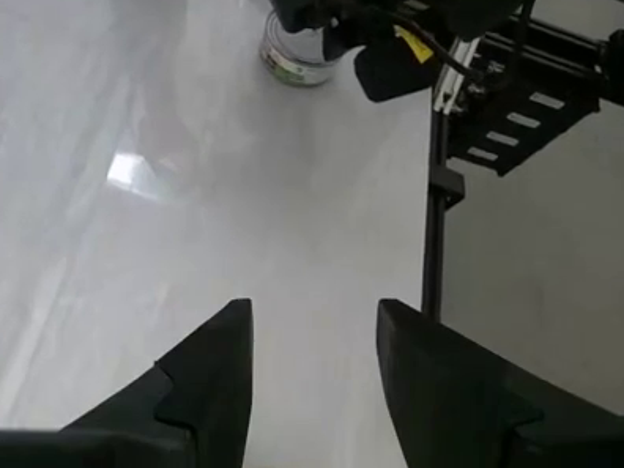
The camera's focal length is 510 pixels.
1. Where along the depth axis is the surface at (221, 367), counting from the camera, in m?
About 0.072 m
2. please estimate depth for the surface at (208, 204)
(in m)
About 0.445 m
3. What is the distance between the surface at (309, 430) and the surface at (208, 204), measured point to point, in m?
About 0.206 m
4. If I'm looking through this camera, how far away is the surface at (315, 33), in m?
About 0.491 m
5. Estimate how far from the lens the surface at (309, 430) is. (in m)
About 0.395 m
6. In this picture, how far from the camera is the surface at (303, 308), in m?
About 0.435 m
